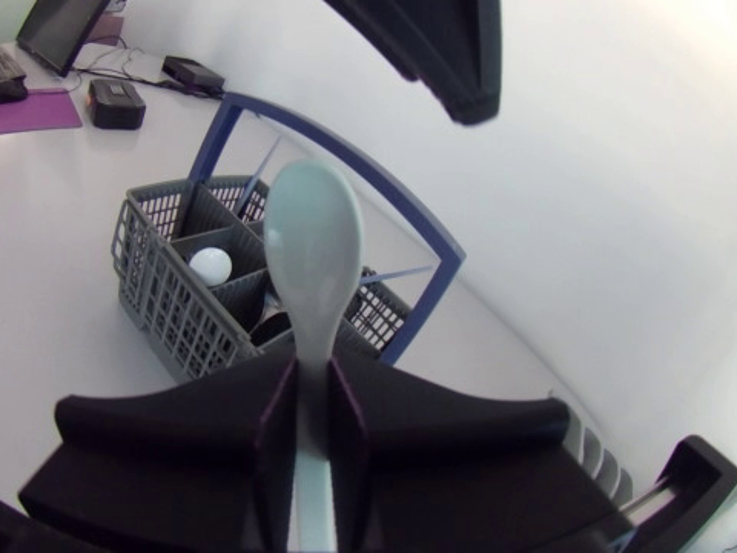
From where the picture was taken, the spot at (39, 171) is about 297 millimeters away.
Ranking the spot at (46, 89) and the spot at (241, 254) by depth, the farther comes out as the spot at (46, 89).
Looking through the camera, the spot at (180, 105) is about 696 millimeters away.
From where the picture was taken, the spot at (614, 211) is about 549 millimeters away.
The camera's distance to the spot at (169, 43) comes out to 1066 millimeters.
